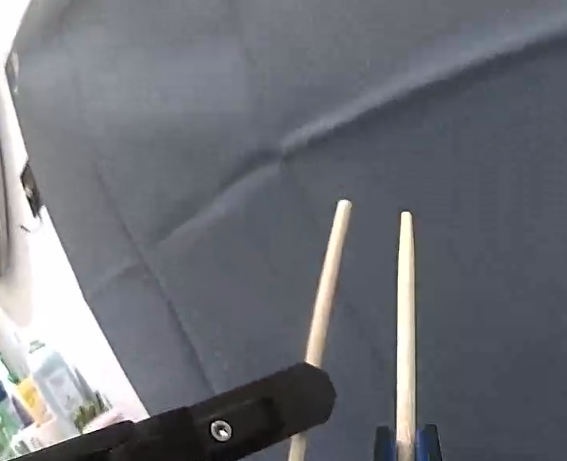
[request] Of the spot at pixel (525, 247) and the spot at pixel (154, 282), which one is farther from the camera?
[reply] the spot at pixel (154, 282)
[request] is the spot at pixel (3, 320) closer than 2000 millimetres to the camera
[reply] yep
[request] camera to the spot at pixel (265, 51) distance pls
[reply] 242 millimetres
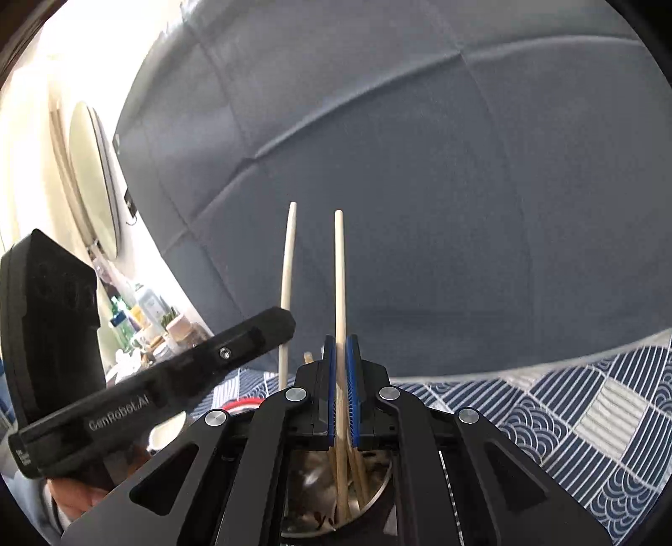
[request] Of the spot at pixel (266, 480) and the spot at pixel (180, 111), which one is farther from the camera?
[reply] the spot at pixel (180, 111)
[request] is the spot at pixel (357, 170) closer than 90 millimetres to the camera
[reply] nope
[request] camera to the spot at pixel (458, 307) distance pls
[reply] 224 millimetres
